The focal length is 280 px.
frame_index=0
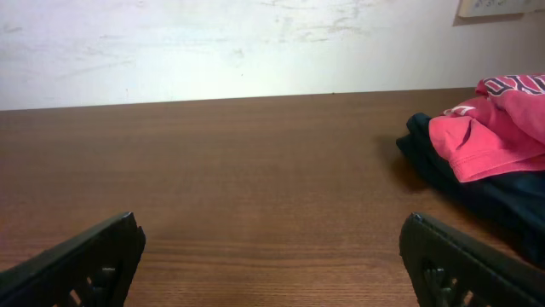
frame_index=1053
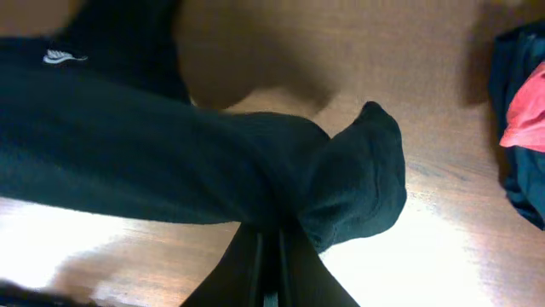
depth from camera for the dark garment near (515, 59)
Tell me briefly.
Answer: Looking through the camera, the dark garment near (515, 59) is about 318 mm away.
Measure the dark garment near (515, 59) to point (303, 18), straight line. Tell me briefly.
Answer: Measured point to point, the dark garment near (515, 59) and point (303, 18) are 258 mm apart.
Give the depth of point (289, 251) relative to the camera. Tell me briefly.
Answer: From where the picture was taken, point (289, 251) is about 65 mm away.
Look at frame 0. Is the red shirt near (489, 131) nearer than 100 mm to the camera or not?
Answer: No.
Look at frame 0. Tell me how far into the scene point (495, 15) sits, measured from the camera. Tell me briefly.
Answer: The depth of point (495, 15) is 510 mm.
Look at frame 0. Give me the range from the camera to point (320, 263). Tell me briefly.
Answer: Relative to the camera, point (320, 263) sits at a depth of 272 mm.
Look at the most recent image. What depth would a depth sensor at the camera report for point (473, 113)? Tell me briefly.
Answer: Point (473, 113) is at a depth of 377 mm.
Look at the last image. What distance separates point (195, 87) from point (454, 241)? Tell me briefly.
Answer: Measured point to point, point (195, 87) and point (454, 241) are 444 mm apart.
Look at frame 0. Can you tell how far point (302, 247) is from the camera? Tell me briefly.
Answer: The estimated depth of point (302, 247) from the camera is 288 mm.
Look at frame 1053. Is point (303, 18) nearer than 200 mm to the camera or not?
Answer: No.
